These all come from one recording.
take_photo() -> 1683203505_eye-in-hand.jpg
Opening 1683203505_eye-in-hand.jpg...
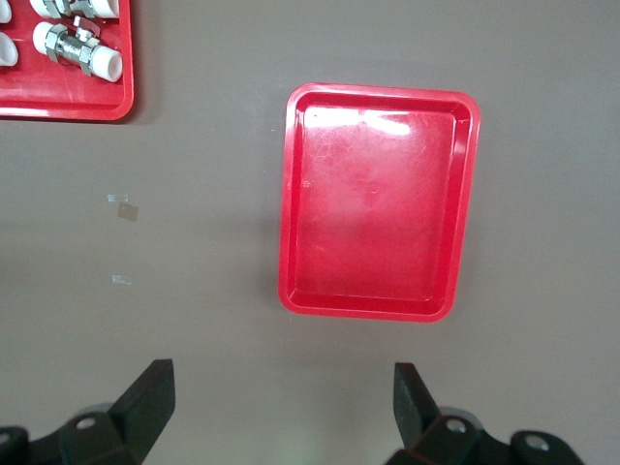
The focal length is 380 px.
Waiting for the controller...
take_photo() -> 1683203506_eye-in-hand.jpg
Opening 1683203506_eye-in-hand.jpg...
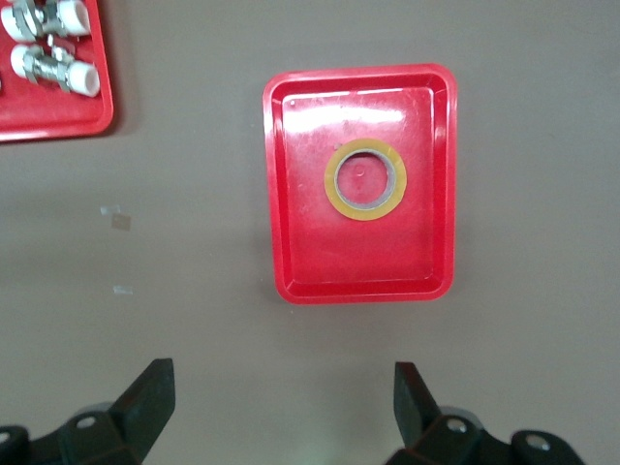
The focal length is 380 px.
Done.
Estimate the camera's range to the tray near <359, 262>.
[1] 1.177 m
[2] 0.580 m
2
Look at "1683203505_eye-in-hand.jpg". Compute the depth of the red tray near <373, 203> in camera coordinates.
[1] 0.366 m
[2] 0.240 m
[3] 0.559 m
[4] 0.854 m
3
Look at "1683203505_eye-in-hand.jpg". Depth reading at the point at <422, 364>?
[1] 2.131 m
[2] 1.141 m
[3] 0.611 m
3
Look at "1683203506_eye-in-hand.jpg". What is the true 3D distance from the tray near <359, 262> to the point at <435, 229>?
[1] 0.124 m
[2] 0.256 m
1
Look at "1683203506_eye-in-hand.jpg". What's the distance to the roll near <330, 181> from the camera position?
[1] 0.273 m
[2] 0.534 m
2
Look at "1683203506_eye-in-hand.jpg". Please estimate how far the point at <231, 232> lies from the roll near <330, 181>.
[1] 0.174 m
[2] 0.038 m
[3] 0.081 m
1
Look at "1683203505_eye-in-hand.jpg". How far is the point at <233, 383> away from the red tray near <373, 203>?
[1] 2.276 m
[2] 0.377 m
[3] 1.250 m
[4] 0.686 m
2
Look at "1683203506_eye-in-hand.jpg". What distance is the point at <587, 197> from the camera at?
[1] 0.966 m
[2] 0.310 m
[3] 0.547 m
3
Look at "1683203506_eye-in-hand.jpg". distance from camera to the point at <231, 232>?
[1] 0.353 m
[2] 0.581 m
2
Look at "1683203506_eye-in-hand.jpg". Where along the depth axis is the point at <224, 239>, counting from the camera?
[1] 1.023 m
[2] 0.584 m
2
